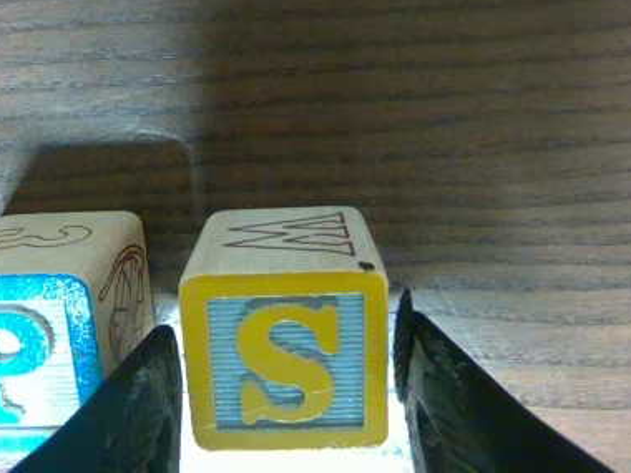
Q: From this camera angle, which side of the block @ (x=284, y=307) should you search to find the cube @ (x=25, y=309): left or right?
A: left
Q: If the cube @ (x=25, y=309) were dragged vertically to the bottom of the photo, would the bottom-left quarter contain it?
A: yes
